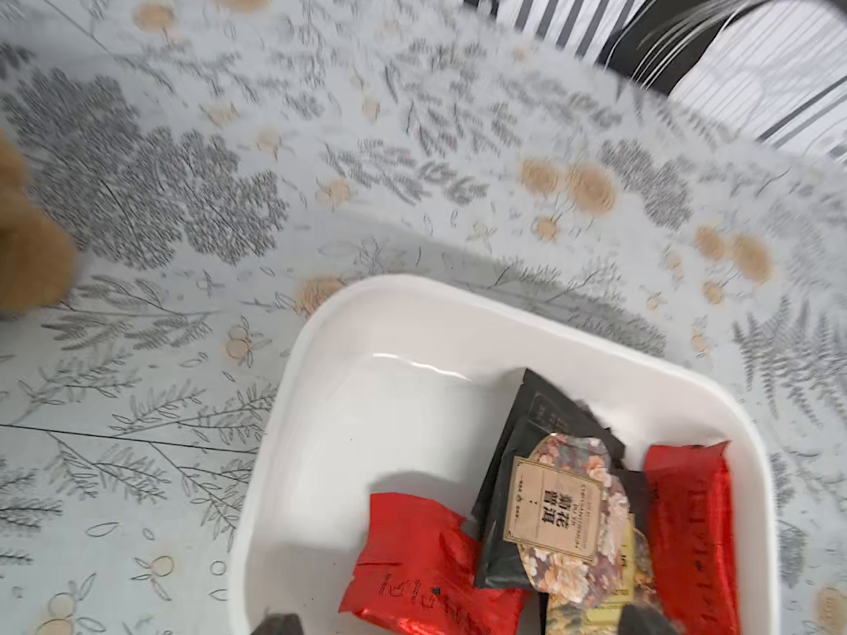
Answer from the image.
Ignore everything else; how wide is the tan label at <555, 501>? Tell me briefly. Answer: My estimate is 1.9 in.
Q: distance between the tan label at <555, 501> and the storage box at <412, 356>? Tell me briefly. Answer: About 4.0 in.
